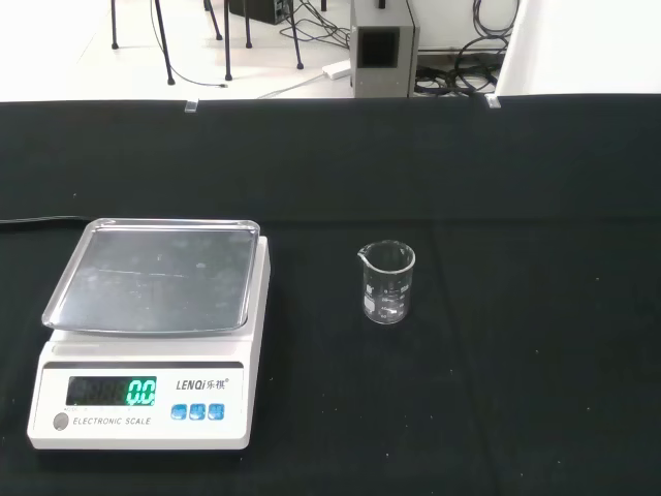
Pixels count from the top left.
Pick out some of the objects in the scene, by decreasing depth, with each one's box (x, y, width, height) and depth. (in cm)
- white power strip: [322, 60, 29, 20]; 268.6 cm
- gray metal box: [350, 0, 70, 98]; 223.9 cm
- clear glass beaker: [358, 240, 57, 84]; 67.2 cm
- white electronic scale: [28, 219, 242, 231]; 57.2 cm

